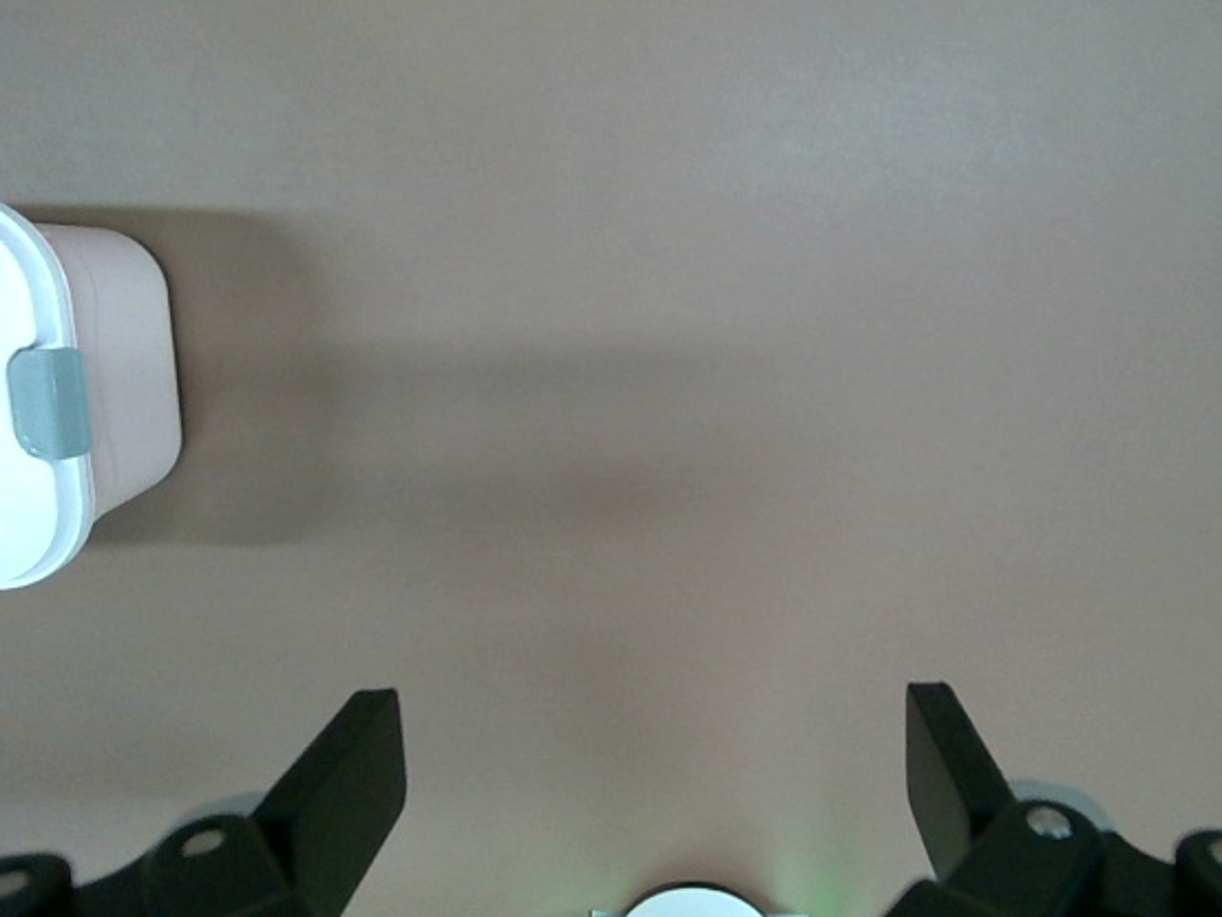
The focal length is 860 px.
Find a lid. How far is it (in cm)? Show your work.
Position in the image: (47, 476)
Opposite edges: (46, 244), (46, 575)
Apparent size = 575 - 244 = 331 px
Physical size ≈ 20.2 cm
Depth = focal length · physical size / apparent size = 860 · 20.2 / 331 = 52.5 cm
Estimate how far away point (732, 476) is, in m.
0.65
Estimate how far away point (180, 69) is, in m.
0.60
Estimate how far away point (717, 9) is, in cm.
58.0
